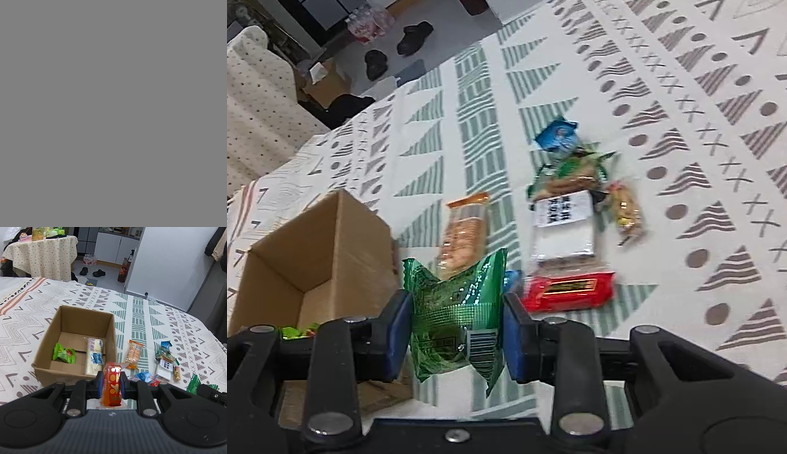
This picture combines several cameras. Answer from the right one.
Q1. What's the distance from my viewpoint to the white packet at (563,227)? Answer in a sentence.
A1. It's 337 millimeters away.

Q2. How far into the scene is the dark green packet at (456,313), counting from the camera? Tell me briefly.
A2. Maybe 131 millimeters.

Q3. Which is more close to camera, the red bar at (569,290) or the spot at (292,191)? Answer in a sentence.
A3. The red bar at (569,290) is closer.

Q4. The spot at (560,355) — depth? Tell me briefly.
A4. Approximately 85 millimeters.

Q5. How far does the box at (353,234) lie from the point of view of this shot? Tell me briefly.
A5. Close to 375 millimeters.

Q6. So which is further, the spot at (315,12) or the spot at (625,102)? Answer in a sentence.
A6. The spot at (315,12) lies farther out.

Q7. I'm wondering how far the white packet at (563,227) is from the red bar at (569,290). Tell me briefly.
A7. Estimated: 56 millimeters.

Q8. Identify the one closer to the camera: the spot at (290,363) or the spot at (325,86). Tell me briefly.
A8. The spot at (290,363), it seems.

